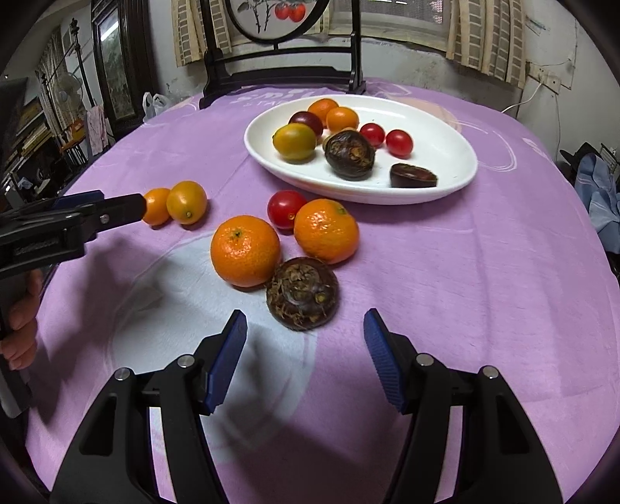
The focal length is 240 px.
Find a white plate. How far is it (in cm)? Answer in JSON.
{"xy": [442, 151], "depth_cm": 23.0}
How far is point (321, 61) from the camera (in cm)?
81.1
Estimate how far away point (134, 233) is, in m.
0.19
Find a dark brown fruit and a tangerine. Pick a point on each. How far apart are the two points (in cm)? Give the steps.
Dark brown fruit: pixel (302, 289), depth ≈ 12.7 cm
Tangerine: pixel (244, 244), depth ≈ 13.2 cm
Difference in the image plane ≈ 4.1 cm
Depth difference = 13.2 − 12.7 = 0.5 cm
Distance = √(difference in the image plane² + depth difference²) = √(4.1² + 0.5²) = 4.1 cm
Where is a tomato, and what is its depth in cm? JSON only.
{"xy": [399, 142], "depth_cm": 21.6}
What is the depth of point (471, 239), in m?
0.16
